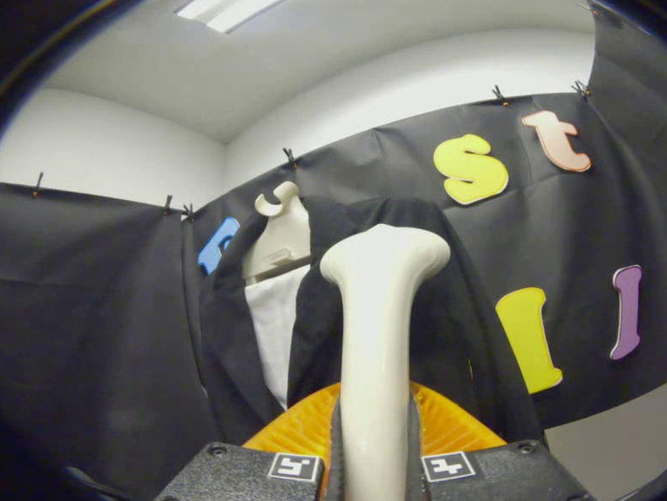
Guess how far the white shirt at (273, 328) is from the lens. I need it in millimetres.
roughly 307 millimetres
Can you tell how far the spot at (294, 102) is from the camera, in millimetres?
roughly 1549 millimetres
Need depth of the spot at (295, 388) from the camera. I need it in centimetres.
roughly 26.0 centimetres
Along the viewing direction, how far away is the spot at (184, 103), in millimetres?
roughly 1374 millimetres
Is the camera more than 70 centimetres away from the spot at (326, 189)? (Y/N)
Y
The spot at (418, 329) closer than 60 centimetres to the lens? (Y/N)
Y
